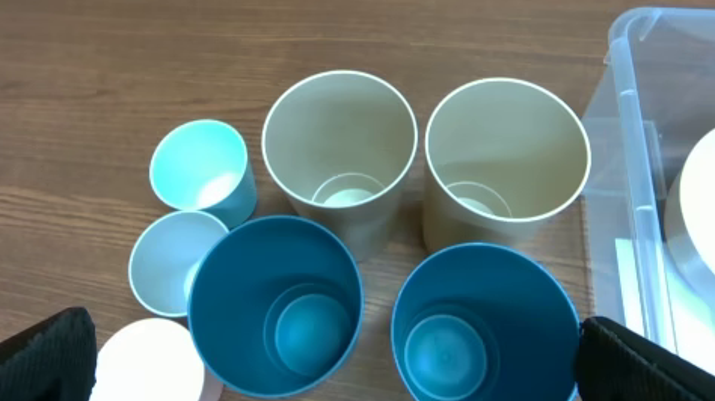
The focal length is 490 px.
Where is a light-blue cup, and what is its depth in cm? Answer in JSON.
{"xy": [202, 175], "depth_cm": 42.5}
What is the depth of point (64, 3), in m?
0.582
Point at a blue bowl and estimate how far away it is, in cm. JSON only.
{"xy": [275, 314], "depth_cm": 37.3}
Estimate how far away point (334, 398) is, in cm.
37.5
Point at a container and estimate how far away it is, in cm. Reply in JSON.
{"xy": [708, 67], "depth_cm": 37.4}
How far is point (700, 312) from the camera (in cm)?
37.7
